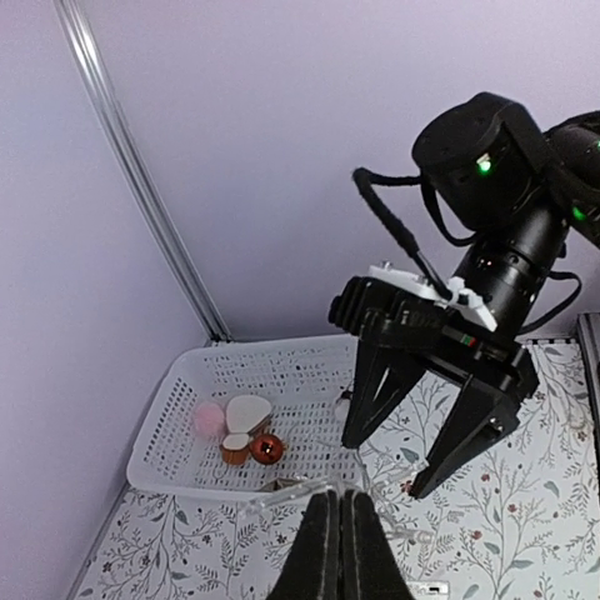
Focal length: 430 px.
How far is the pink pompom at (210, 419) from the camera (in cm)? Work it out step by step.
Real span ≈ 5.9 cm
Edge pixels: (210, 401), (210, 438)
Span in the image = 438 - 401 = 37 px
Distance from the camera = focal length · real span / span in the image = 430 · 5.9 / 37 = 68.6 cm
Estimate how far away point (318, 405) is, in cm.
66.2
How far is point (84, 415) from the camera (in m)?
0.576
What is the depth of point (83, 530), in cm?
53.0
